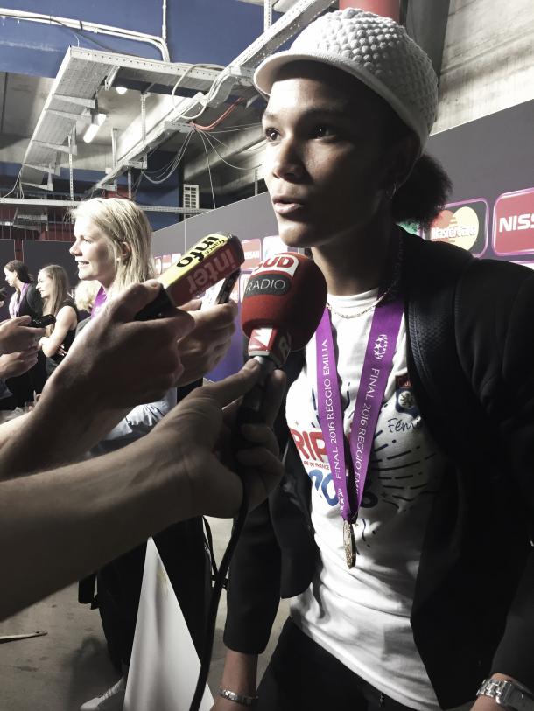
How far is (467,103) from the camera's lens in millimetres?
3541

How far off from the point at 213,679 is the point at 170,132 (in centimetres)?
535

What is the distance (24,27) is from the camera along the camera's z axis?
3662mm

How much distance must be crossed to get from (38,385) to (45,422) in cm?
450

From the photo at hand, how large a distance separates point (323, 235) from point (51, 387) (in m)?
0.44

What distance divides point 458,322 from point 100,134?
9629 mm

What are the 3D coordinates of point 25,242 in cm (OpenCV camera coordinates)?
(-359, -168, 796)

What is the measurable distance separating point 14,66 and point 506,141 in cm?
365

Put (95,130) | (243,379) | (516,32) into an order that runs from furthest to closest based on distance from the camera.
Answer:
1. (95,130)
2. (516,32)
3. (243,379)

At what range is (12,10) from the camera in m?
3.53

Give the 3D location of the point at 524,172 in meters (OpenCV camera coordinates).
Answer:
(0.99, -0.70, 2.06)

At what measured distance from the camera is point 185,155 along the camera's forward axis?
31.0 feet

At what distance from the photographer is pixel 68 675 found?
1880mm

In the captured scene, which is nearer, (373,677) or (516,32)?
(373,677)

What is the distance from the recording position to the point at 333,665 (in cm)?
87

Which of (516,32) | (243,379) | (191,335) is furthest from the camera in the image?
(516,32)

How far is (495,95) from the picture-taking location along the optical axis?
334 centimetres

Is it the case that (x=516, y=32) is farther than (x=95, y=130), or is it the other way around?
(x=95, y=130)

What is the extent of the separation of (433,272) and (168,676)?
0.70 metres

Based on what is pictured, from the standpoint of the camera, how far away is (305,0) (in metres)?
2.82

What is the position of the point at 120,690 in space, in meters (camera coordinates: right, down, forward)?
(-0.47, 1.07, 1.71)

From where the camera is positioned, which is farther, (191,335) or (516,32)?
(516,32)

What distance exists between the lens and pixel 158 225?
953cm
